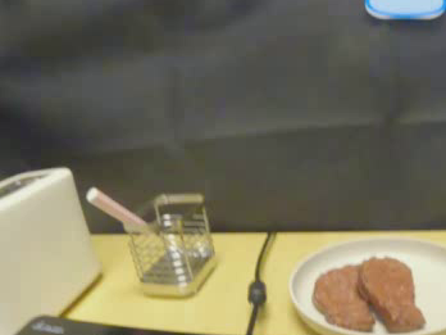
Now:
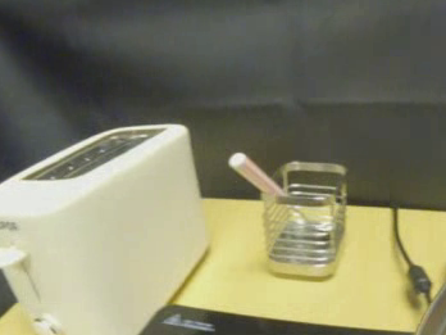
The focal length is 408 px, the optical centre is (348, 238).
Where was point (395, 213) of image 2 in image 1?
[271, 238]
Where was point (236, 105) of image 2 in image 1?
[127, 147]
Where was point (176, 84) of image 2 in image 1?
[77, 130]
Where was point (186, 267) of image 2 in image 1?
[77, 289]
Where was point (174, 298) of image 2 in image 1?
[64, 313]
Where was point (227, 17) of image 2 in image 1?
[115, 66]
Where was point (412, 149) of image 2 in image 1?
[282, 174]
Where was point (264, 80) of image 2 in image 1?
[148, 121]
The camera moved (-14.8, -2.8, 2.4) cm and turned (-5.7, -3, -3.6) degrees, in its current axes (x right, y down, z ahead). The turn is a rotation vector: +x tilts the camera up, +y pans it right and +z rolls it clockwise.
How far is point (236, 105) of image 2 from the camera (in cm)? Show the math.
Same point in image 1: (127, 147)
Lens distortion: too large to triangulate
Depth by eye ≈ 54.4 cm
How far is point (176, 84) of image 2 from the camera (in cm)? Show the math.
Same point in image 1: (77, 130)
Lens distortion: too large to triangulate
Depth by eye ≈ 52.6 cm
